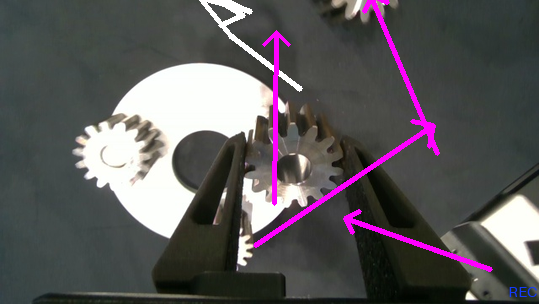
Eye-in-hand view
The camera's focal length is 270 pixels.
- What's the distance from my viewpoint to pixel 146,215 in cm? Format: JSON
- {"value_cm": 20.5}
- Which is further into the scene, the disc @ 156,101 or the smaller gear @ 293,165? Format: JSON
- {"value": "disc"}
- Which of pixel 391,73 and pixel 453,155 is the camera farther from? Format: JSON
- {"value": "pixel 453,155"}
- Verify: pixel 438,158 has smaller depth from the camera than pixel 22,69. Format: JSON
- {"value": false}
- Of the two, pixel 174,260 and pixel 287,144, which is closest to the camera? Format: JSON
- {"value": "pixel 174,260"}
